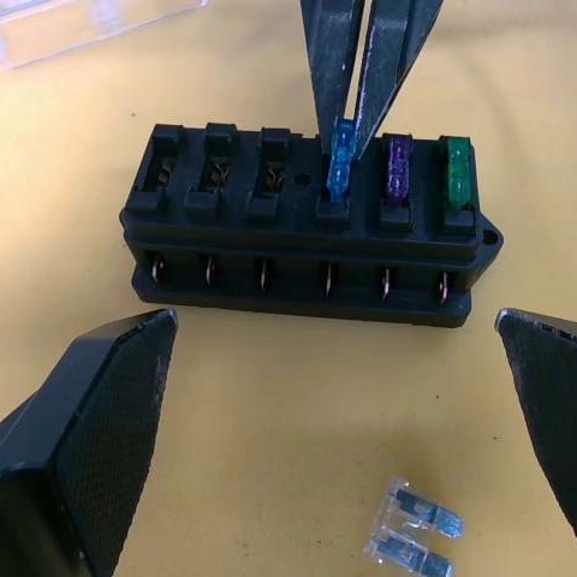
Check whether the width of the small black rectangular fuse box is under 70 mm. Answer yes or no. Yes
What size is the small black rectangular fuse box along its longest edge? Use mm. Leave out the unit. 102
